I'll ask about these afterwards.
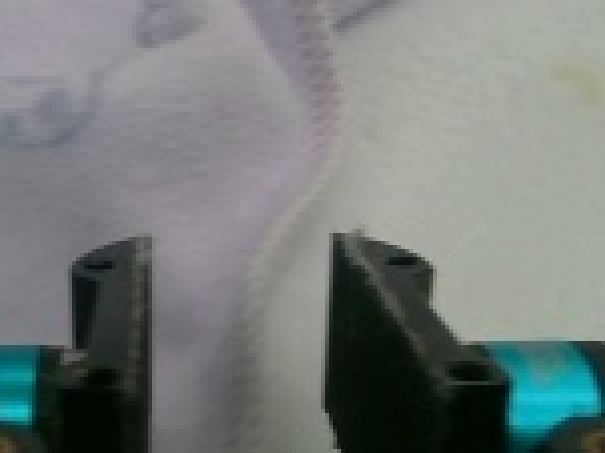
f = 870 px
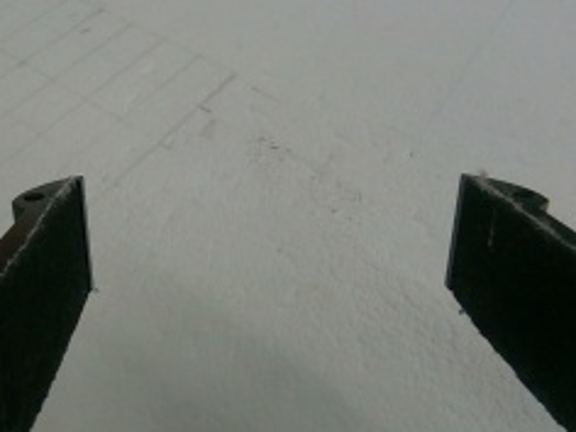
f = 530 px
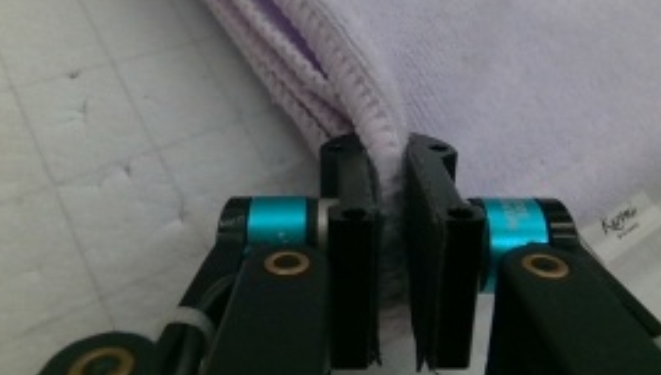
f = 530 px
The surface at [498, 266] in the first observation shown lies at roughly 5 inches from the camera.
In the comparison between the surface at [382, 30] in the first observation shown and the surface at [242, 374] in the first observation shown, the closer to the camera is the surface at [242, 374] in the first observation shown.
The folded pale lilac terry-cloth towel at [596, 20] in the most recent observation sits 7 inches from the camera.
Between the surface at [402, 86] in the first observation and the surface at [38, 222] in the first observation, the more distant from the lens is the surface at [402, 86] in the first observation.
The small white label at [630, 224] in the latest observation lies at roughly 5 inches from the camera.
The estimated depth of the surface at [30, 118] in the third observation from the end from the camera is 5 inches.
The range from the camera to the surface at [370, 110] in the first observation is 6 inches.
